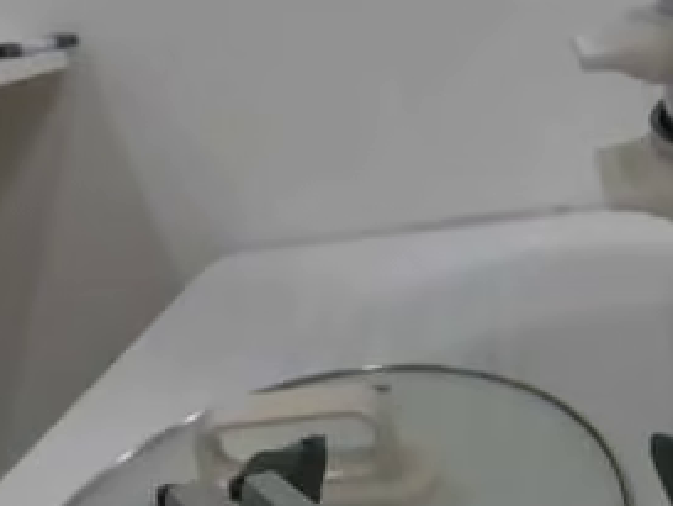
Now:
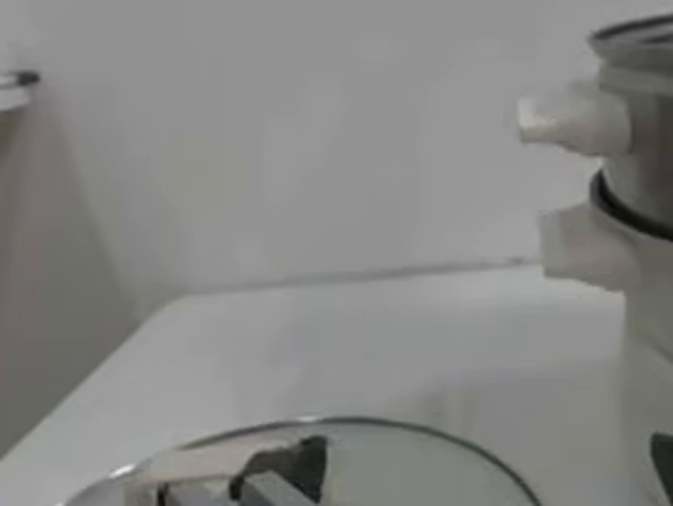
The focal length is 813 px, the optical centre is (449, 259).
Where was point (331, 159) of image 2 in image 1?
[372, 111]
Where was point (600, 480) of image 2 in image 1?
[665, 418]
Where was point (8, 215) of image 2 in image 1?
[53, 180]
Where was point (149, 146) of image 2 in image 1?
[189, 105]
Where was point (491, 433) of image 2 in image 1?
[549, 376]
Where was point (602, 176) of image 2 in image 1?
[663, 107]
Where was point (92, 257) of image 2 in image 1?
[137, 219]
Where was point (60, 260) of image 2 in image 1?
[106, 222]
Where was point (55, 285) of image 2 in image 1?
[102, 247]
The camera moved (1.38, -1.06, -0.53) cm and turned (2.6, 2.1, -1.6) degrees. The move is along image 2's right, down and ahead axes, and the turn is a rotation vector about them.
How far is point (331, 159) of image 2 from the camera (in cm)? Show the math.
Match in image 1: (372, 111)
Lens distortion: small
Without the rotation = (372, 111) rotated by (-2.6, -2.1, 1.6) degrees = (346, 146)
Disparity in x = 346 − 331 = 15 px
Pixels from centre = 346 − 449 = -103 px
Depth = (focal length × move right − pixels from centre × move ahead) ÷ disparity = (813 × 1.38 − (-103) × (-0.53)) ÷ 15 = (1121.94 − 54.59) ÷ 15 = 1067.35 ÷ 15 = 71.2 cm
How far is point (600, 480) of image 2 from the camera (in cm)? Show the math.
Match in image 1: (665, 418)
Lens distortion: small
Without the rotation = (665, 418) rotated by (-2.6, -2.1, 1.6) degrees = (630, 461)
Disparity in x = 630 − 600 = 30 px
Pixels from centre = 630 − 449 = 181 px
Depth = (focal length × move right − pixels from centre × move ahead) ÷ disparity = (813 × 1.38 − 181 × (-0.53)) ÷ 30 = (1121.94 − (-95.93)) ÷ 30 = 1217.87 ÷ 30 = 40.6 cm
